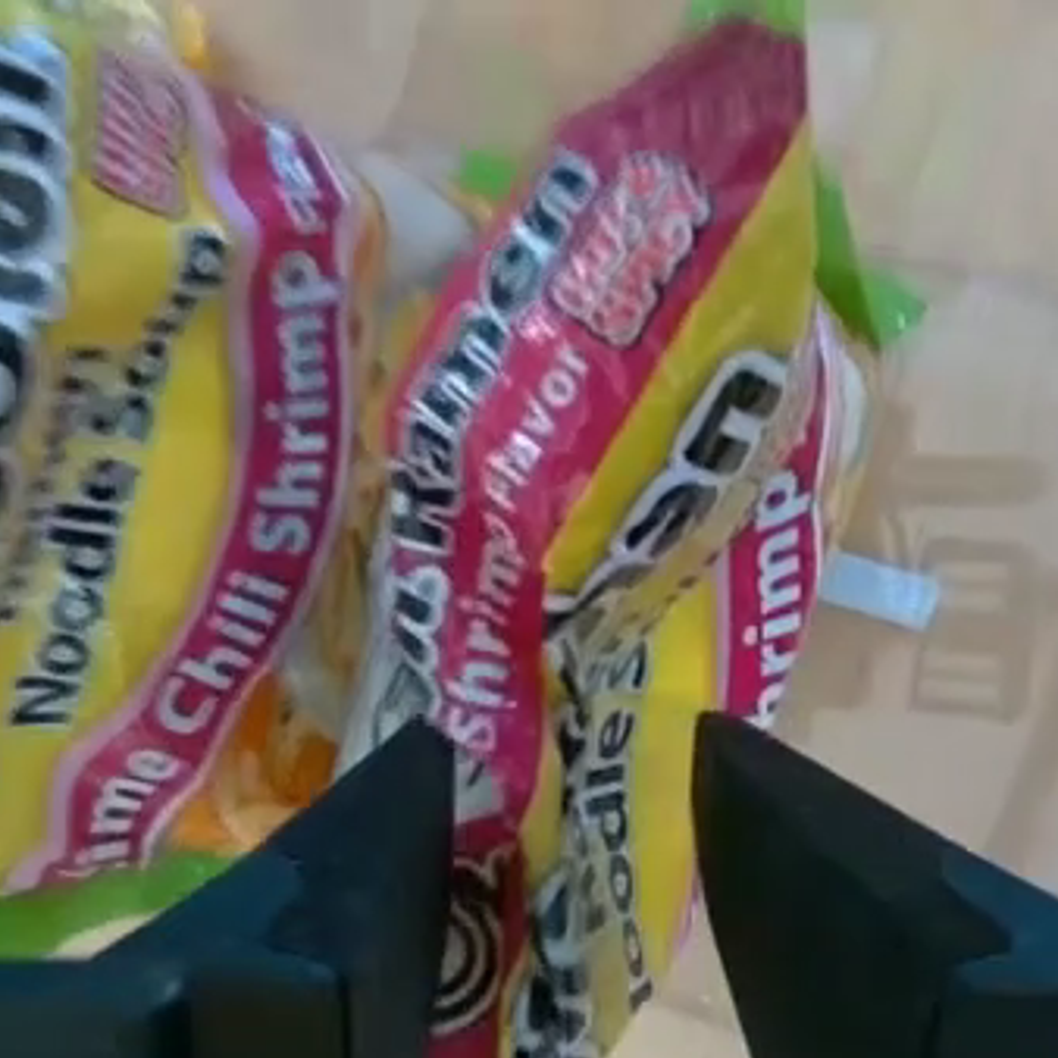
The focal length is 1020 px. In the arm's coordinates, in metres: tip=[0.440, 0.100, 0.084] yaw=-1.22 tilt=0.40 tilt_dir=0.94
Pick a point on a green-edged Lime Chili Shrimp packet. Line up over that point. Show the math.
Green-edged Lime Chili Shrimp packet: pixel (611, 536)
Spot straight below the gripper: (569, 750)
Offset right in the picture ≈ 0.006 m
Offset up in the picture ≈ 0.023 m
Picture right, in the arm's axes = (cos(yaw), sin(yaw)) = (cos(-1.22), sin(-1.22)) = (0.344, -0.939)
Picture up, in the arm's axes = (-sin(yaw), cos(yaw)) = (0.939, 0.344)
Move = offset right × picture right + offset up × picture up = 0.006 × (0.344, -0.939) + 0.023 × (0.939, 0.344) = (0.024, 0.002) m
Target = tip + move = (0.440, 0.100) + (0.024, 0.002) = (0.464, 0.102) m
Distance to move = √(0.024² + 0.002²) = 0.024 m
Lined up to begin with (within 0.02 m)? 0.024 ≥ 0.02, so no
